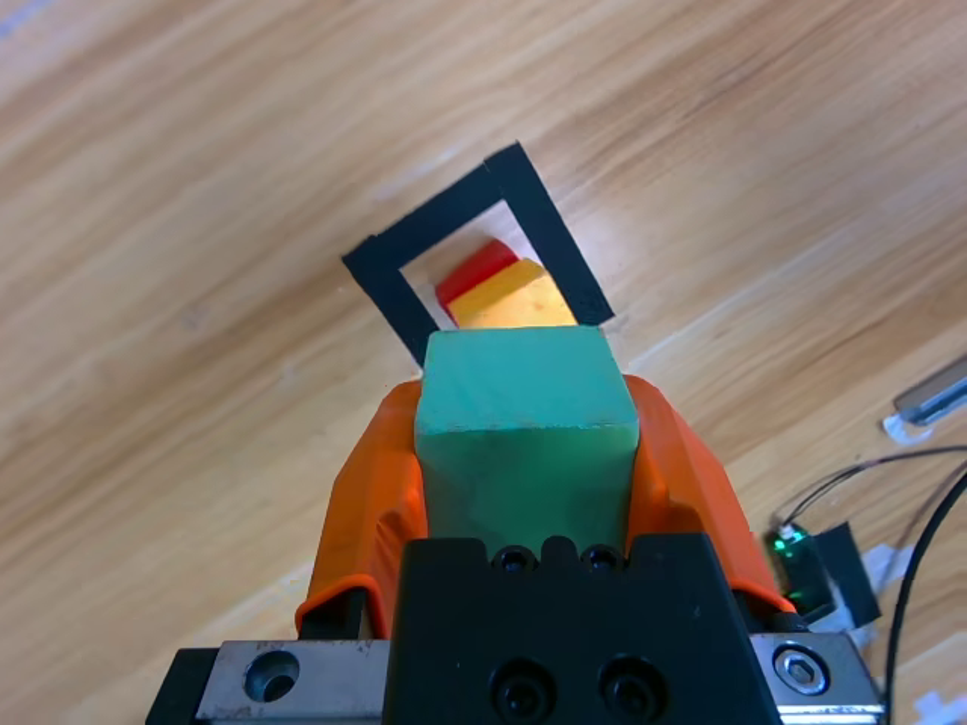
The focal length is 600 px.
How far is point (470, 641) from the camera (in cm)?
6.7
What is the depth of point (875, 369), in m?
0.347
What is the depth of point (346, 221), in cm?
28.7
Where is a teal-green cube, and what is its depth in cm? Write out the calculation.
Pixel: (525, 414)
Edge pixels: (416, 444), (638, 437)
Apparent size = sqrt((638 - 416)^2 + (444 - 437)^2) = 222 px
Real size: about 4.1 cm
Depth = focal length * real size / apparent size = 600 * 4.1 / 222 = 11.1 cm
